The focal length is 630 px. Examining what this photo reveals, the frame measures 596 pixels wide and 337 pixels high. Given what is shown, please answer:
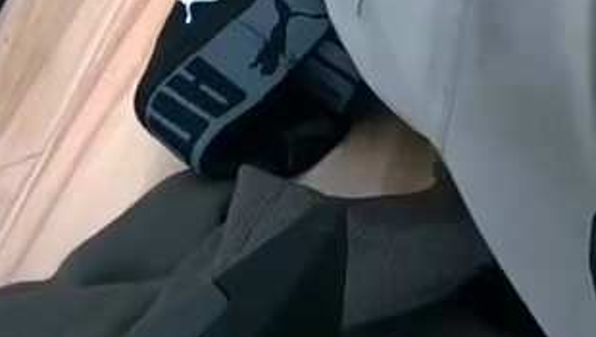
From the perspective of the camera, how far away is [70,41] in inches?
11.70

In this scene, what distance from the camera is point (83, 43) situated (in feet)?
0.970

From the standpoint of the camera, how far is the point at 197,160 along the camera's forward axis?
227mm

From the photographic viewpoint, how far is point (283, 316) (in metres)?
0.071

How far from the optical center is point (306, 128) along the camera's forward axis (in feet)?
0.810

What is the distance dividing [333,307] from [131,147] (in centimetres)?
19.9

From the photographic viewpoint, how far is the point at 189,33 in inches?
9.28

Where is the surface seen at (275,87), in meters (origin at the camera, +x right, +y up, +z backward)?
(-0.007, 0.029, -0.227)

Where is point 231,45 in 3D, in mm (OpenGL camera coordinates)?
(-23, 44, -229)

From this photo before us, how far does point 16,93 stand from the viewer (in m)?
0.294

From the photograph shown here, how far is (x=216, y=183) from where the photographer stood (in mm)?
235

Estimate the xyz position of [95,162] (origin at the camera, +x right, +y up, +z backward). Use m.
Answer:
(-0.082, 0.003, -0.279)

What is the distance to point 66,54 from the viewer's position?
295 millimetres
